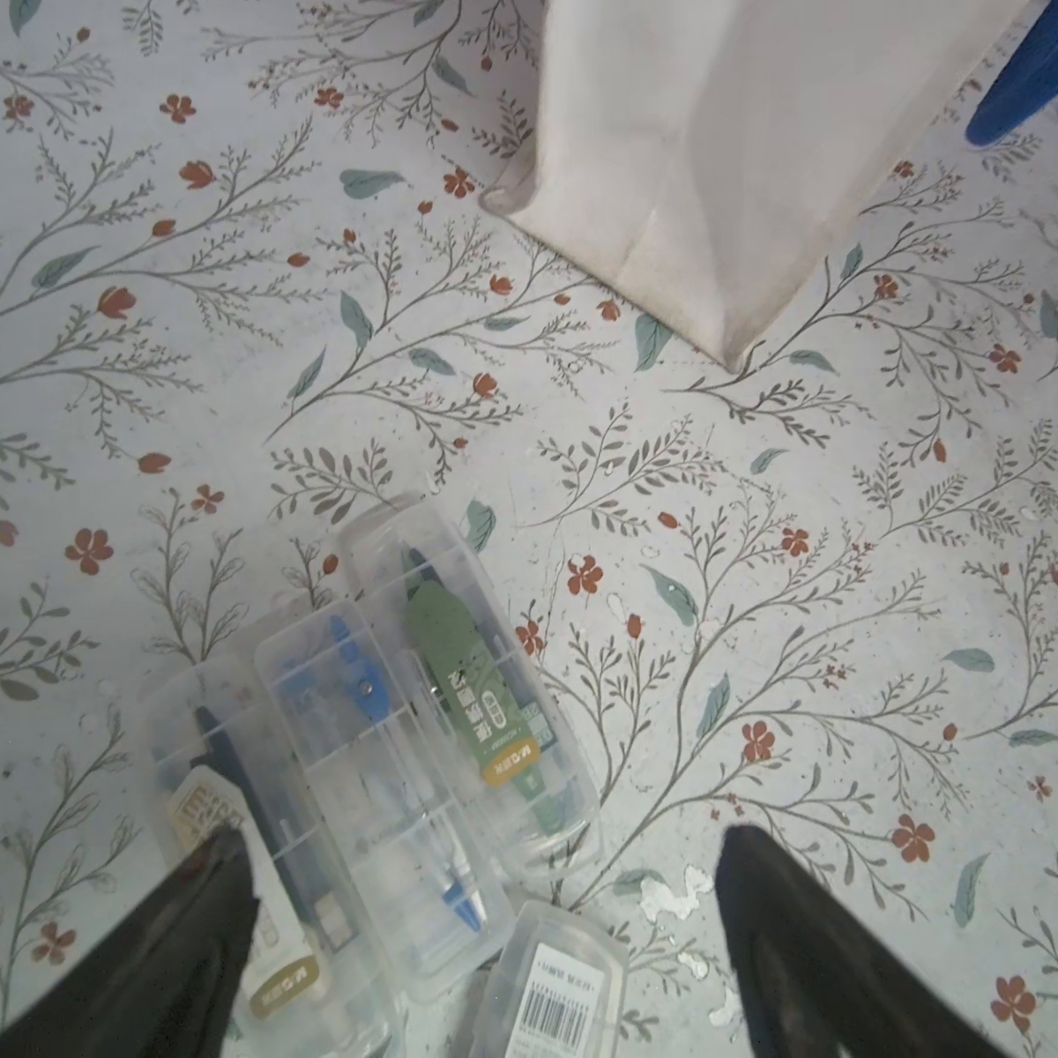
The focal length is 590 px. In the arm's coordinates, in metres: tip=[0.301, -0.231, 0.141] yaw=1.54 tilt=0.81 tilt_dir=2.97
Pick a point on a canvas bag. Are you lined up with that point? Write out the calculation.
Canvas bag: at (730, 119)
Going straight down, the gripper lands at: (457, 793)
Gap right in the picture ≈ 0.090 m
Gap up in the picture ≈ 0.216 m
Picture right, in the arm's axes = (cos(yaw), sin(yaw)) = (cos(1.54), sin(1.54)) = (0.031, 1.000)
Picture up, in the arm's axes = (-sin(yaw), cos(yaw)) = (-1.000, 0.031)
Move = gap right * picture right + gap up * picture up = 0.090 * (0.031, 1.000) + 0.216 * (-1.000, 0.031) = (-0.213, 0.097) m
Goal = tip + move = (0.301, -0.231) + (-0.213, 0.097) = (0.088, -0.134) m
Distance to move = sqrt((-0.213)^2 + 0.097^2) = 0.234 m
Lined up (within 0.02 m)? 0.234 >= 0.02, so no
